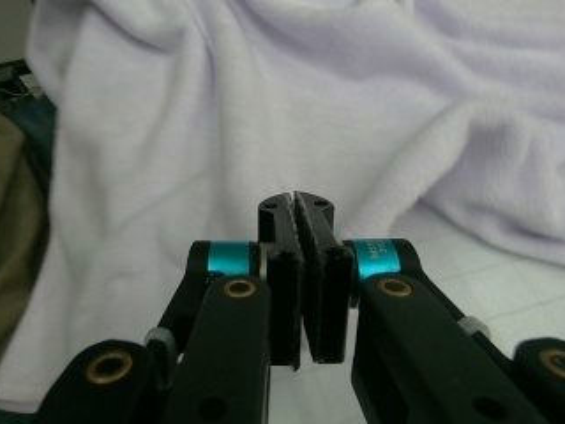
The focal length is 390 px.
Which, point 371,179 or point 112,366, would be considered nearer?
point 112,366

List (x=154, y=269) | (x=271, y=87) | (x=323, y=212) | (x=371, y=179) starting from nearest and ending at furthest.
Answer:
(x=323, y=212) < (x=154, y=269) < (x=371, y=179) < (x=271, y=87)

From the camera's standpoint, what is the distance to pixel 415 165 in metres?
0.18

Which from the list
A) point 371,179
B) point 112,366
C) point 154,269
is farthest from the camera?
point 371,179

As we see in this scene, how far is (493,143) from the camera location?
0.20 meters

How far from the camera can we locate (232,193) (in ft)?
0.60

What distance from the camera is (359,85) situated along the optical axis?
235 millimetres

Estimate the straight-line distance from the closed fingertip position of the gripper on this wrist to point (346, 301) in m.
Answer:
0.04

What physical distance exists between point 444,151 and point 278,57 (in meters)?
0.13

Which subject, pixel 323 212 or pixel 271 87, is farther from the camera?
pixel 271 87

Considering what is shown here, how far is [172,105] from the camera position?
232 millimetres

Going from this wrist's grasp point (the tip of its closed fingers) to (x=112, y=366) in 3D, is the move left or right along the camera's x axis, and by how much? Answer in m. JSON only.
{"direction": "left", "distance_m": 0.026}

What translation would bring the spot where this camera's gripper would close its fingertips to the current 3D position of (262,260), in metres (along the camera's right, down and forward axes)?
(-0.005, 0.005, -0.025)

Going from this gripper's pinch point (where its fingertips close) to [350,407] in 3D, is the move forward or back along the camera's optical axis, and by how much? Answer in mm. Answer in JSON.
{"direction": "forward", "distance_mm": 24}

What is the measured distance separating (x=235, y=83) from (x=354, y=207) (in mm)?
101

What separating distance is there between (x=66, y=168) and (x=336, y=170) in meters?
0.15

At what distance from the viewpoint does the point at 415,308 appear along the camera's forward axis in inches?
2.66

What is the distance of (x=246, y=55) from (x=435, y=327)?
215mm

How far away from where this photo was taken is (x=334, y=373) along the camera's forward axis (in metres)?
0.14

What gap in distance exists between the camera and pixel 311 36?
0.25 metres

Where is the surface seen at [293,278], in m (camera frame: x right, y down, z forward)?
(0.002, 0.014, 0.082)

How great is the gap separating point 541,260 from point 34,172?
1.145 ft

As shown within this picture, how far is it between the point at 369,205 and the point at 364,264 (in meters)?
0.09

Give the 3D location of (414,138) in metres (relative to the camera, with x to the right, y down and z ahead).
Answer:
(0.065, -0.037, 0.197)

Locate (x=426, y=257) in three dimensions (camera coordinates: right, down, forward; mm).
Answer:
(61, 19, 170)

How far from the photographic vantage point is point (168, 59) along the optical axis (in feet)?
0.85
